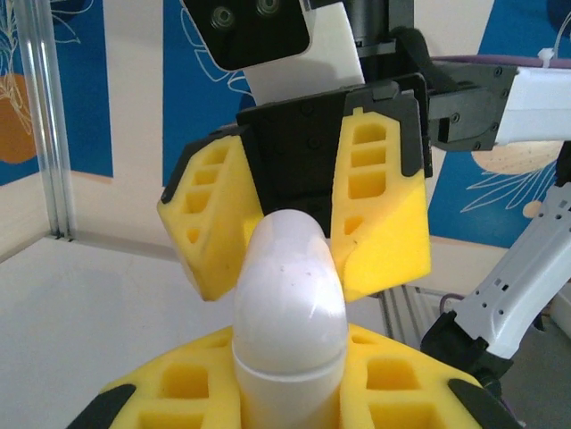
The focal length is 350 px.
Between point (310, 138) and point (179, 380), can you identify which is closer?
point (179, 380)

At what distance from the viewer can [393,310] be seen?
0.662 metres

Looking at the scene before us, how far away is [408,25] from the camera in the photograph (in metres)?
0.208

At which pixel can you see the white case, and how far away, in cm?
[287,305], 5.8 cm

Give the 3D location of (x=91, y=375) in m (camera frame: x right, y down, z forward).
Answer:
(-0.255, 0.213, 0.454)

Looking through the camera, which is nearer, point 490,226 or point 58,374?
point 58,374

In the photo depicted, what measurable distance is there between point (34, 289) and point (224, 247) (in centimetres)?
63.3

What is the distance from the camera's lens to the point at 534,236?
14.58 inches

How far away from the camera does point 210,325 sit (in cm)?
56.4

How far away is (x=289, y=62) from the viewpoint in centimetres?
15.4

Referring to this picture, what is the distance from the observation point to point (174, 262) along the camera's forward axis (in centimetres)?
71.3

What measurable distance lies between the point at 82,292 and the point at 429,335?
550 mm

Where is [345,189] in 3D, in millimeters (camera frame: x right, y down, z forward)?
(17, -7, 101)

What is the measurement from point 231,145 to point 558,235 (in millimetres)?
370

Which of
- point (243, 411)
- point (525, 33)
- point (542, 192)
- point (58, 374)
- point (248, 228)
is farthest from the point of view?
point (542, 192)

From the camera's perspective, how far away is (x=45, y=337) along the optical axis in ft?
1.637

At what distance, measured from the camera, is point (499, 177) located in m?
0.641

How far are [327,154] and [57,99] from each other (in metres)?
0.740
